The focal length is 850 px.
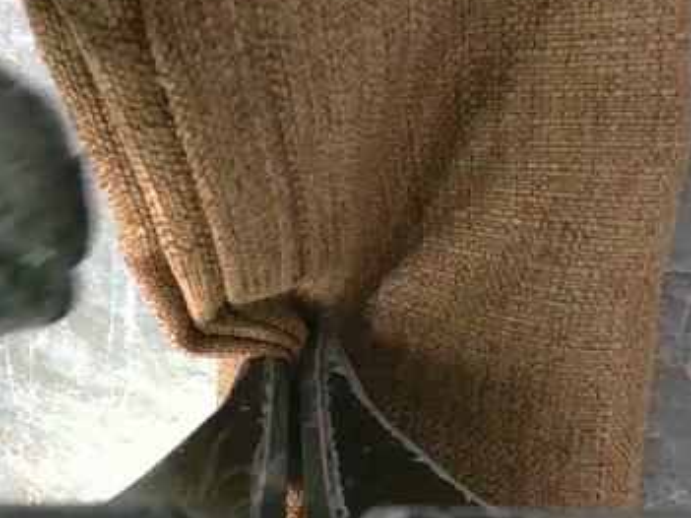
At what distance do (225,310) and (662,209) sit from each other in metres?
0.061

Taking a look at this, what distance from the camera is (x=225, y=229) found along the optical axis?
4.12 inches

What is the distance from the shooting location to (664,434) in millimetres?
127

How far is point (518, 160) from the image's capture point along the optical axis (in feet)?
0.399

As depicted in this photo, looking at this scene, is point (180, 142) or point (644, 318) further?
point (644, 318)

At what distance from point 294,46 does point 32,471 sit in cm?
16.7

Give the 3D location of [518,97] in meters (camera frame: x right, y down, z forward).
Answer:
(0.024, -0.023, 0.120)

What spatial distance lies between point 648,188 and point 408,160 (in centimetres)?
3.3

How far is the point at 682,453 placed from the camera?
0.126m

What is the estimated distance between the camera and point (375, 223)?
5.03 inches

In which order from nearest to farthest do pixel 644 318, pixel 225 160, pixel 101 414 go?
1. pixel 225 160
2. pixel 644 318
3. pixel 101 414

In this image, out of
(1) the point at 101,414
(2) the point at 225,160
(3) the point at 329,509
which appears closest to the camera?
(3) the point at 329,509

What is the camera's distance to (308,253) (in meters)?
0.120

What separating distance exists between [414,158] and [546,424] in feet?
0.143

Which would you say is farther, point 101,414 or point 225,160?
point 101,414

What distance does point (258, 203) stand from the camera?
0.106 meters

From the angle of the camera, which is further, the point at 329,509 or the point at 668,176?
the point at 668,176

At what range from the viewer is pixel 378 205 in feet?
0.414

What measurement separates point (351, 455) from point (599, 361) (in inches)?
1.85

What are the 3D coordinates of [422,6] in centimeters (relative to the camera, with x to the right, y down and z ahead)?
(1.0, -3.2, 10.7)

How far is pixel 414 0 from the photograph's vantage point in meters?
0.105

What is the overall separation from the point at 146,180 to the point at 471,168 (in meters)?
0.051

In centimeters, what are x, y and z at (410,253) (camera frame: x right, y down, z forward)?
(1.0, -0.1, 13.2)
